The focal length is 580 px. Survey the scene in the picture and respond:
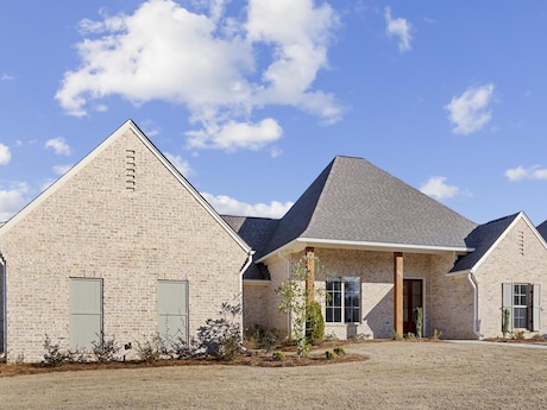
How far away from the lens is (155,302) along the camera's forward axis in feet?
60.9

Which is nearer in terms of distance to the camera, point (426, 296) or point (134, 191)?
point (134, 191)

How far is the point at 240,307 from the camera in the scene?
64.1 feet

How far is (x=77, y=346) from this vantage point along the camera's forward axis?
17713 millimetres

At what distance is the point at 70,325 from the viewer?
58.2 feet

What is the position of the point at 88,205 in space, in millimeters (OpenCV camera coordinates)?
(-5749, 8, 18401)

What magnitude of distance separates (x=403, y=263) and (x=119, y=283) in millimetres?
12396

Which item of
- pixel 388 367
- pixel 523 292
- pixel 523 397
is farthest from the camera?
pixel 523 292

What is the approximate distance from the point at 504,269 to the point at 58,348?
16771mm

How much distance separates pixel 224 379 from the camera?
44.6 feet

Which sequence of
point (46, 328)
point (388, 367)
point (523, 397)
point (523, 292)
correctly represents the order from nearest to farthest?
1. point (523, 397)
2. point (388, 367)
3. point (46, 328)
4. point (523, 292)

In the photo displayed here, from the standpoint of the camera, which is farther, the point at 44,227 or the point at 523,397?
the point at 44,227

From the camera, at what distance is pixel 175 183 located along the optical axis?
19.3 meters

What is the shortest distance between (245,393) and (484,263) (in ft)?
47.3

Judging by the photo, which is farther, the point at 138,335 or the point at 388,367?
the point at 138,335

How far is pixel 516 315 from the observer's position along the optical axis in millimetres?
23530

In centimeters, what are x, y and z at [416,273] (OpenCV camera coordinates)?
(629, 303, 2531)

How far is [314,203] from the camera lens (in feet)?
79.1

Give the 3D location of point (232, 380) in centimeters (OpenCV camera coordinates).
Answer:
(-94, 406, 1337)

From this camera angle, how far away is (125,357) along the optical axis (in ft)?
59.4

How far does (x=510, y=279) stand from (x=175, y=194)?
45.4 feet

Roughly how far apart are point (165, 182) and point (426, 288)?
12761mm

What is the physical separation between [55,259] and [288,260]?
898 cm
